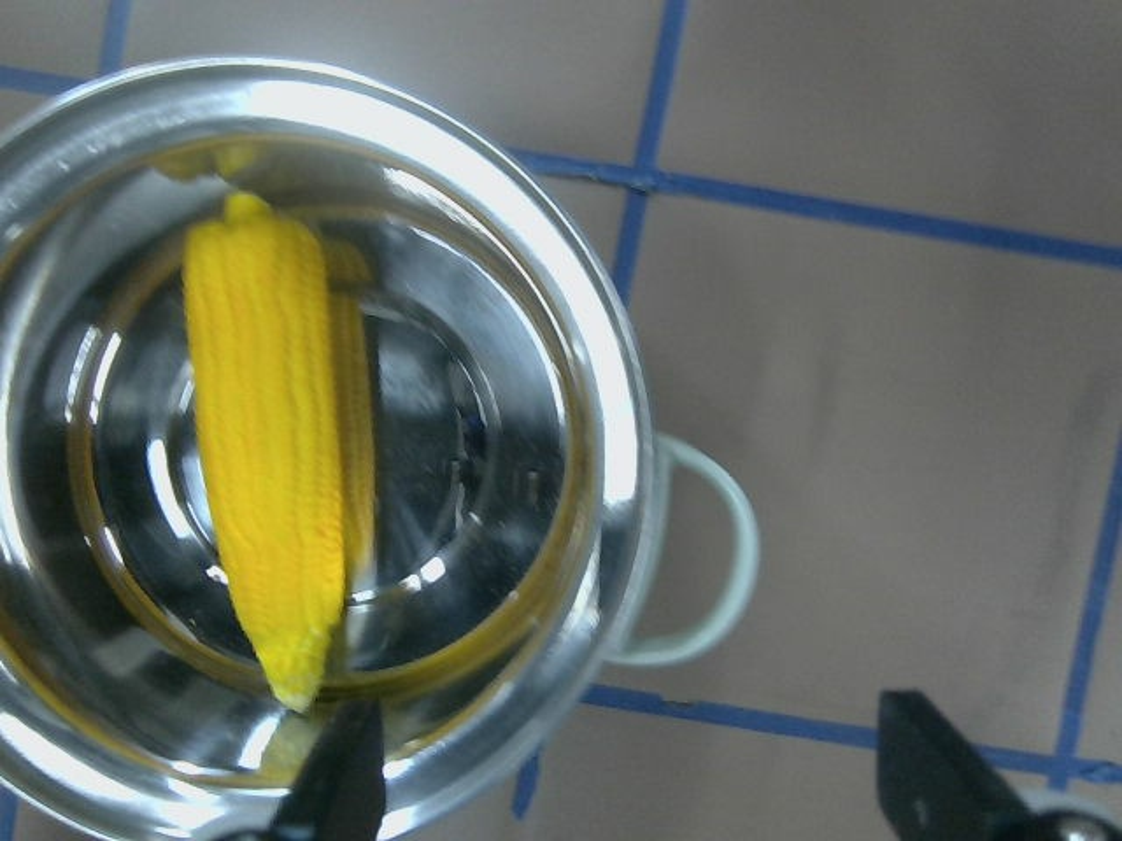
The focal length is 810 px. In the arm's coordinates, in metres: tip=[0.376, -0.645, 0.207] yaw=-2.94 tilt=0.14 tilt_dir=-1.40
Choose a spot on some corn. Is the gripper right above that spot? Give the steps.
Corn: at (274, 342)
Where the gripper would land: (605, 623)
Error right in the image ≈ -0.111 m
Error up in the image ≈ 0.093 m
Image right, in the arm's axes = (cos(yaw), sin(yaw)) = (cos(-2.94), sin(-2.94)) = (-0.980, -0.200)
Image up, in the arm's axes = (-sin(yaw), cos(yaw)) = (0.200, -0.980)
Move = error right × image right + error up × image up = -0.111 × (-0.980, -0.200) + 0.093 × (0.200, -0.980) = (0.127, -0.069) m
Target = tip + move = (0.376, -0.645) + (0.127, -0.069) = (0.503, -0.714) m
Length of the move = √(0.127² + (-0.069)²) = 0.145 m
Lined up (within 0.02 m)? 0.145 ≥ 0.02, so no
